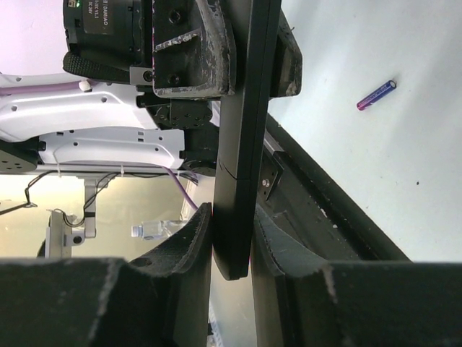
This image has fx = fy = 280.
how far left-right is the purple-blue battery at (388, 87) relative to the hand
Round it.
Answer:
16 cm right.
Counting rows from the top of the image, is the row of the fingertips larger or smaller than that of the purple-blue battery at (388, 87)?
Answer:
Larger.
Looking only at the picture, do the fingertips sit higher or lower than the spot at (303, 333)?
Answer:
Higher.
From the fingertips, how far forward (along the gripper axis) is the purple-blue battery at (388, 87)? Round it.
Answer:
Around 16 cm.
